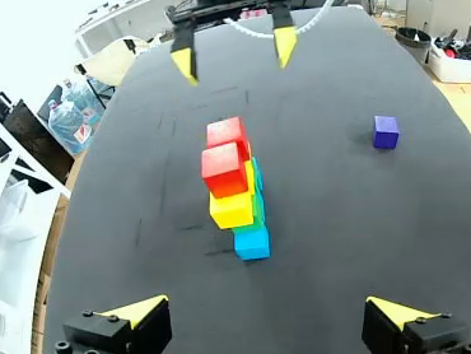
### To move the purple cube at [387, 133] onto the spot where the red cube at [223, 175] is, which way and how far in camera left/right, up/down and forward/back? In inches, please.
left by 7.3 inches, down by 2.6 inches, back by 4.1 inches

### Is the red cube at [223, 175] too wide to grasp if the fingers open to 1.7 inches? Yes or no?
no

